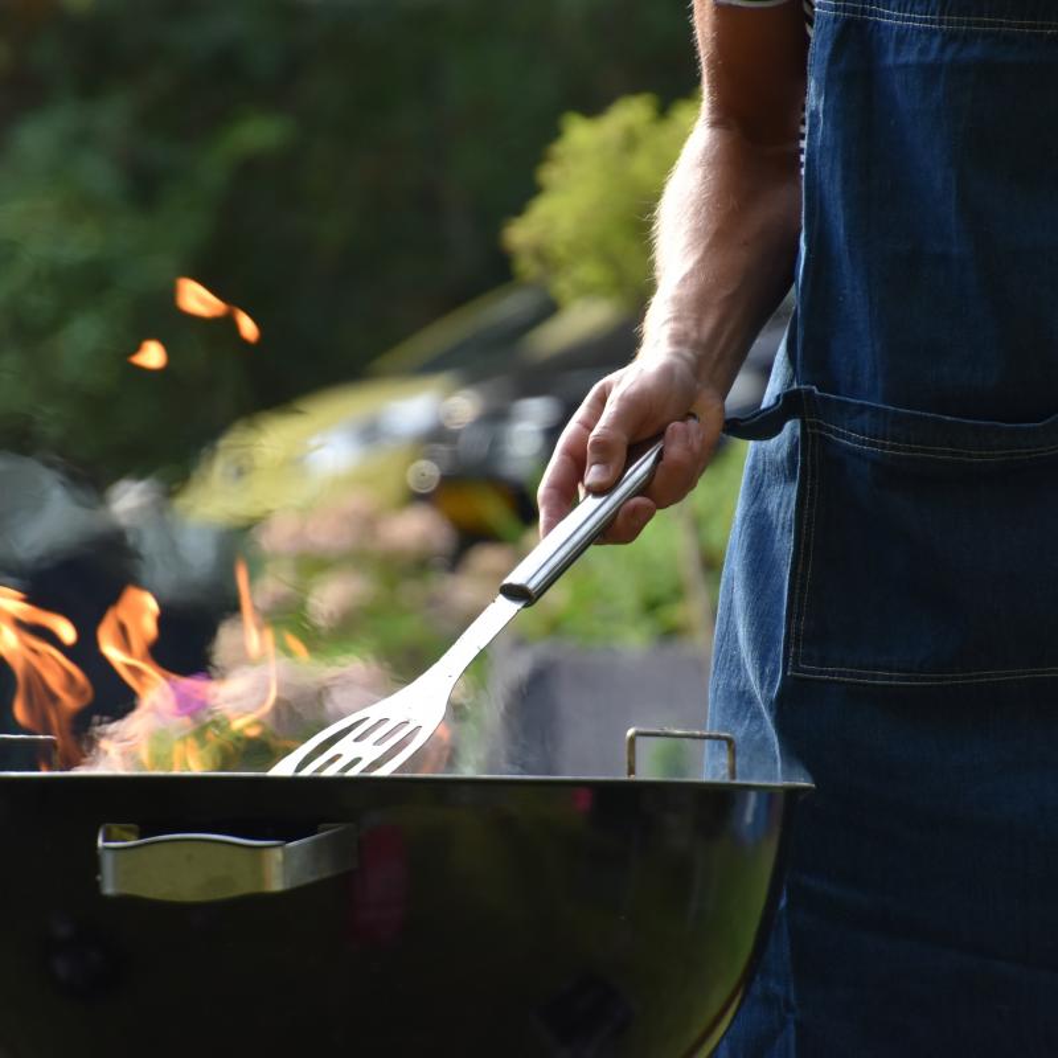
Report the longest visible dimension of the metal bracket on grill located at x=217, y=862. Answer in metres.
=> 0.16 meters.
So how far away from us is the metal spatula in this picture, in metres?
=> 1.95 meters.
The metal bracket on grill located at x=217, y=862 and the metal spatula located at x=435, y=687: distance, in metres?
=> 0.28 meters.
